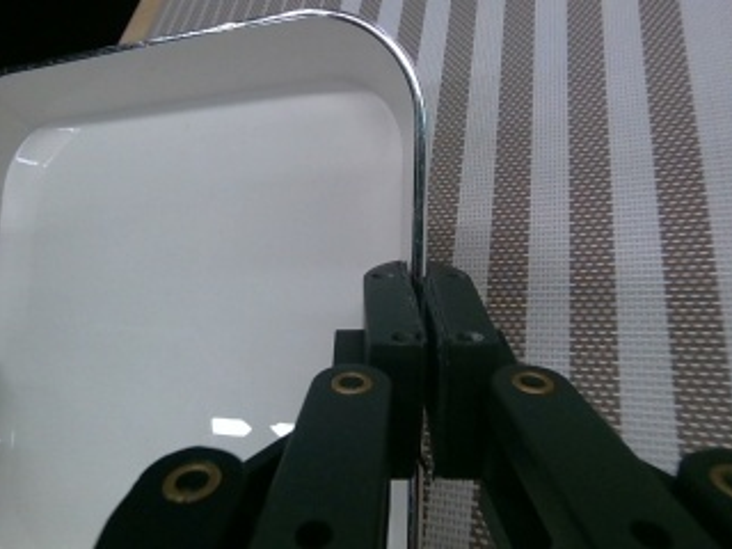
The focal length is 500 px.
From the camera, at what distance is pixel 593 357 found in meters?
0.125

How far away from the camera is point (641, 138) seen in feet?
0.475

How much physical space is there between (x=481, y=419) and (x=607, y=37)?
0.150m

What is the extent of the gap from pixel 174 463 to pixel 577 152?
0.466ft

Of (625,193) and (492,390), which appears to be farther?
(625,193)

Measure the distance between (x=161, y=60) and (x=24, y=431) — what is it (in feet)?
0.379

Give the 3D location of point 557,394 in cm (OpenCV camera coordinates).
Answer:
(2.6, 1.6, 6.6)

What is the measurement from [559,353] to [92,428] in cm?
13.0

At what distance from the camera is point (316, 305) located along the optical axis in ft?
0.407

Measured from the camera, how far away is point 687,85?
0.478 ft

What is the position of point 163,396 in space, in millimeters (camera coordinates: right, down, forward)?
(-54, 33, 134)

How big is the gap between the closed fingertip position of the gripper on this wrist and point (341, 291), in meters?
0.019

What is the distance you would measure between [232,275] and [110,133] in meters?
0.073

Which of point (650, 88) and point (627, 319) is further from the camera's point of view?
point (650, 88)

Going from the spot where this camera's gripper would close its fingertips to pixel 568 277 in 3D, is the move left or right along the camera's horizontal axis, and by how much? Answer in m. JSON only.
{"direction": "right", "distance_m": 0.046}

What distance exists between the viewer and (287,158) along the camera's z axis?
14.0 centimetres

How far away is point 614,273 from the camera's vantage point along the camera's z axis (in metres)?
0.132

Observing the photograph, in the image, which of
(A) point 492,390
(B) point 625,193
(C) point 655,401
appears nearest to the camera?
(A) point 492,390

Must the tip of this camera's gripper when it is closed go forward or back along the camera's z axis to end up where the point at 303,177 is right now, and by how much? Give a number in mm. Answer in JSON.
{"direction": "forward", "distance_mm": 24}

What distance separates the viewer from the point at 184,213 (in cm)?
14.8

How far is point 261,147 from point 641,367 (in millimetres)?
117

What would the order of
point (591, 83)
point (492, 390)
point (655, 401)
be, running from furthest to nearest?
point (591, 83)
point (655, 401)
point (492, 390)

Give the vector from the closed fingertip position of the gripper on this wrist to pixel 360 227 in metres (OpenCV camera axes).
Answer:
(-0.012, -0.018, 0.013)

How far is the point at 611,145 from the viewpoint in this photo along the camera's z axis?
0.148m

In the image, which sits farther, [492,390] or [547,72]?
[547,72]

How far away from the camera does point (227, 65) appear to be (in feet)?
0.437

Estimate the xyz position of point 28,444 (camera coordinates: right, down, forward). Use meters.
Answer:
(-0.099, 0.050, 0.147)
